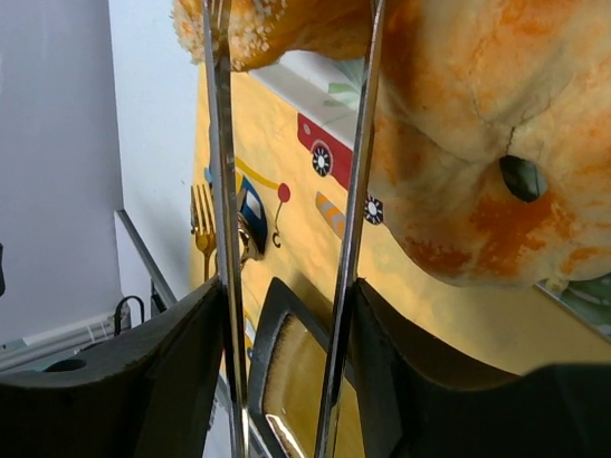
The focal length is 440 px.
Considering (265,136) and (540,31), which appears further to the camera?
(265,136)

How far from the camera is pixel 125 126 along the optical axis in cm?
63.8

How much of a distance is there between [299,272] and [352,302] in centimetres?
19.4

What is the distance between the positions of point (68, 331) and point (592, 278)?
991 millimetres

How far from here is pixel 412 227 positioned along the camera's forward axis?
0.530 feet

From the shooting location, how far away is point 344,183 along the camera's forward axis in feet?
0.861

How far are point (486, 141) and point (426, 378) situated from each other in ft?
0.300

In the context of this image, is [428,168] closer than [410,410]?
No

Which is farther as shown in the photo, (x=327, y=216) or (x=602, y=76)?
(x=327, y=216)

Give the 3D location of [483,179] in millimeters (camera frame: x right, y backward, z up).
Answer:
(63, -154, 17)

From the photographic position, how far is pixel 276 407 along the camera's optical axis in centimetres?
39.7

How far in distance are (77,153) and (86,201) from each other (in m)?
0.097

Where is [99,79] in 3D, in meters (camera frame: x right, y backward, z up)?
(-0.308, -0.656, 0.224)

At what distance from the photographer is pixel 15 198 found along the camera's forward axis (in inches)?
27.44

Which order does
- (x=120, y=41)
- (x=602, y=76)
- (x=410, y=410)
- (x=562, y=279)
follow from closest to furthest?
(x=410, y=410) < (x=602, y=76) < (x=562, y=279) < (x=120, y=41)

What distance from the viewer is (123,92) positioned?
60.8 centimetres

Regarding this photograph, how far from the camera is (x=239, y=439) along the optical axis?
0.466ft

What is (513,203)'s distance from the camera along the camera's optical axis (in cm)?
15.6

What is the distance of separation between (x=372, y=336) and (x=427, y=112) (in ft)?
0.241

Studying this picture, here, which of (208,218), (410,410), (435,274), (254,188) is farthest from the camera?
(208,218)

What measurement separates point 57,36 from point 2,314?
0.528 m

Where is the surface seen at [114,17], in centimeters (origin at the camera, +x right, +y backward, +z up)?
(-24.8, -56.8, 27.4)

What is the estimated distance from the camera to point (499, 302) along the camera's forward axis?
196 millimetres
